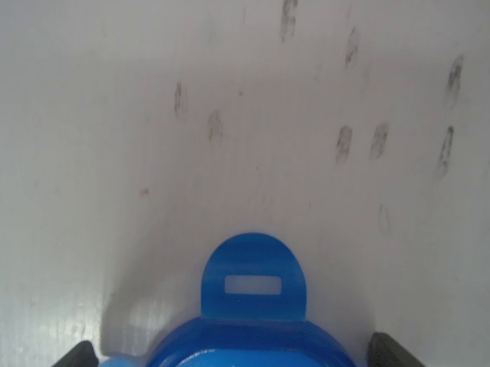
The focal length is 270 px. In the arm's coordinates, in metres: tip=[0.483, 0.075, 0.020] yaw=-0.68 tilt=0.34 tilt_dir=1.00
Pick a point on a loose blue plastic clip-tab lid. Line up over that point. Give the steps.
Loose blue plastic clip-tab lid: pixel (249, 359)
Spot straight below the gripper: (217, 355)
Error right in the picture ≈ 0.010 m
Error up in the picture ≈ 0.007 m
Picture right, in the arm's axes = (cos(yaw), sin(yaw)) = (cos(-0.68), sin(-0.68)) = (0.778, -0.629)
Picture up, in the arm's axes = (-sin(yaw), cos(yaw)) = (0.629, 0.778)
Move = error right × picture right + error up × picture up = 0.010 × (0.778, -0.629) + 0.007 × (0.629, 0.778) = (0.012, -0.001) m
Target = tip + move = (0.483, 0.075) + (0.012, -0.001) = (0.495, 0.074) m
Distance to move = √(0.012² + (-0.001)²) = 0.012 m
Lined up to begin with (within 0.02 m)? 0.012 < 0.02, so yes
